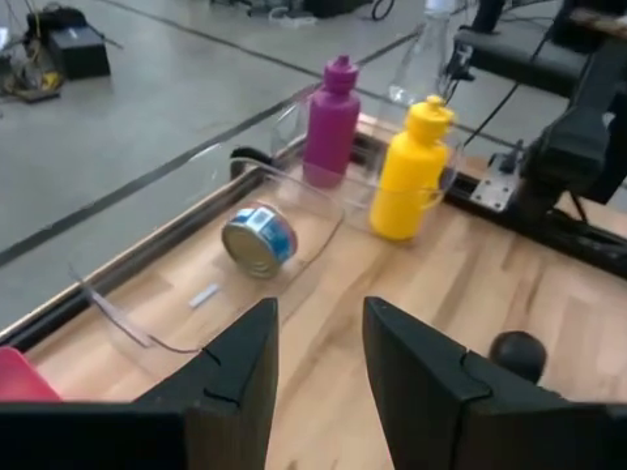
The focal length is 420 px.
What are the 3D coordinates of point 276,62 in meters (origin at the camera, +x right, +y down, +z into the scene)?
(-0.304, -1.382, 3.369)

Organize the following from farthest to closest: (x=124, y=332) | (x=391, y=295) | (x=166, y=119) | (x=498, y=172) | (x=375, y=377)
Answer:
(x=166, y=119) > (x=498, y=172) > (x=391, y=295) > (x=124, y=332) > (x=375, y=377)

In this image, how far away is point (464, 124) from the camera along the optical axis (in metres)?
2.864

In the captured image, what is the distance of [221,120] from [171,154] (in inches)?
18.69

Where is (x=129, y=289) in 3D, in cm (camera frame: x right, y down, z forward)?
(-21.5, 6.3, 47.9)

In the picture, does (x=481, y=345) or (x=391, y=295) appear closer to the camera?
(x=481, y=345)

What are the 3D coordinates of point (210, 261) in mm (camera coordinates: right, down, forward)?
(-131, 34, 528)

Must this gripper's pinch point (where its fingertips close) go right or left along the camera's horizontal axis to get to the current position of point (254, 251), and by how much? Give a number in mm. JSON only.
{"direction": "left", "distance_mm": 72}

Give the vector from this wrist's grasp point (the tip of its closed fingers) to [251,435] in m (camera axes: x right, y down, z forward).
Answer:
(-0.013, 0.012, -0.044)

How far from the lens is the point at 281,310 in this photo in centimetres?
48.9

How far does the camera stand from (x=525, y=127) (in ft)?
9.765

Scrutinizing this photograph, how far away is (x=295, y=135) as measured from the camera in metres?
0.671

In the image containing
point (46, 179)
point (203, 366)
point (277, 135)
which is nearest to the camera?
point (203, 366)

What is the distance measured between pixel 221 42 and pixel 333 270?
3.584 m

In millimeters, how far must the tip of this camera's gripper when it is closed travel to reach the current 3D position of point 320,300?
402

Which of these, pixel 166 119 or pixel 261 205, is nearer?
pixel 261 205

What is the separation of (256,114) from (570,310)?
2413mm

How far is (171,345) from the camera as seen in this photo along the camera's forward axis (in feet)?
1.421

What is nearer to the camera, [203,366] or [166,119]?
[203,366]

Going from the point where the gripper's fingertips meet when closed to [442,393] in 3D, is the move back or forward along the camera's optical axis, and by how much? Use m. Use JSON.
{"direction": "back", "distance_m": 0.042}

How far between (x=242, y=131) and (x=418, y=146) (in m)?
2.116

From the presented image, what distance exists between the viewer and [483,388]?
6.4 cm

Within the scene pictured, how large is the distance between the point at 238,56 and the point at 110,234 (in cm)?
220.4

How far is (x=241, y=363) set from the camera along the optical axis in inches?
2.70

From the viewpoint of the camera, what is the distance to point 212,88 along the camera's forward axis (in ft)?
9.519

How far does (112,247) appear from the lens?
1.670 m

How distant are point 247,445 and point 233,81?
3213 millimetres
